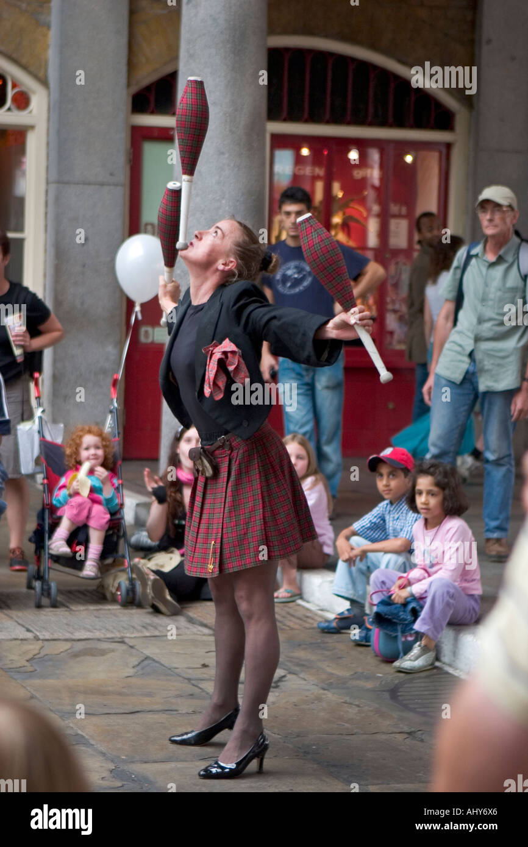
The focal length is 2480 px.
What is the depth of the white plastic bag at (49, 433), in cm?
1303.9
